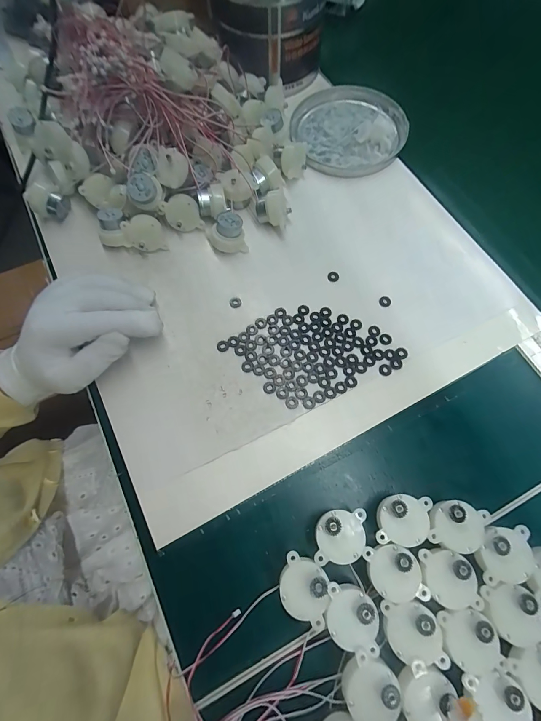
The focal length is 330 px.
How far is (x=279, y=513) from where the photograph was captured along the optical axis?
25.0 cm

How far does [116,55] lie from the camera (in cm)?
27.7

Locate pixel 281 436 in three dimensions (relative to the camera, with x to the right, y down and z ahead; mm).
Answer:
(9, 61, 270)

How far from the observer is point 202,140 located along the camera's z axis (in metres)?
0.325

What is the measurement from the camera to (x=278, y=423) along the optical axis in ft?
0.894

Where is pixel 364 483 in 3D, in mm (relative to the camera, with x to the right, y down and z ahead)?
(73, 95, 257)

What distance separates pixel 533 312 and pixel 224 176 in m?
0.323

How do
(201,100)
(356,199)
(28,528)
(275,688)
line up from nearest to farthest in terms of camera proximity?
(275,688)
(28,528)
(201,100)
(356,199)

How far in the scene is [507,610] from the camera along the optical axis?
0.207 metres

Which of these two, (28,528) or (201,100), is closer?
(28,528)

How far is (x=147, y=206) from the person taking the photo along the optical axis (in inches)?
12.32

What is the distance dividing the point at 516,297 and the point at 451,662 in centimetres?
29.4

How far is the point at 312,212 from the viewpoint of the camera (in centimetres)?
34.8

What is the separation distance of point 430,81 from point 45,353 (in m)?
0.751

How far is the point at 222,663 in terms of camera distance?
21.8 centimetres

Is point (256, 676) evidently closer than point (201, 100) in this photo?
Yes

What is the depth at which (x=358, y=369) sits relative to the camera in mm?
288

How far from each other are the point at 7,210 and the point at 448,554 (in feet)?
5.205

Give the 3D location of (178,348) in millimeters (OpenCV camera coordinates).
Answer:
(-81, -11, 295)

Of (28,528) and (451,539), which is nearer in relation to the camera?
(451,539)

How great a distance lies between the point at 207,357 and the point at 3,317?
20.51 inches

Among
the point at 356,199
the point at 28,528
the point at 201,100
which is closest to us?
the point at 28,528

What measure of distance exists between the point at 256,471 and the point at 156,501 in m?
0.078
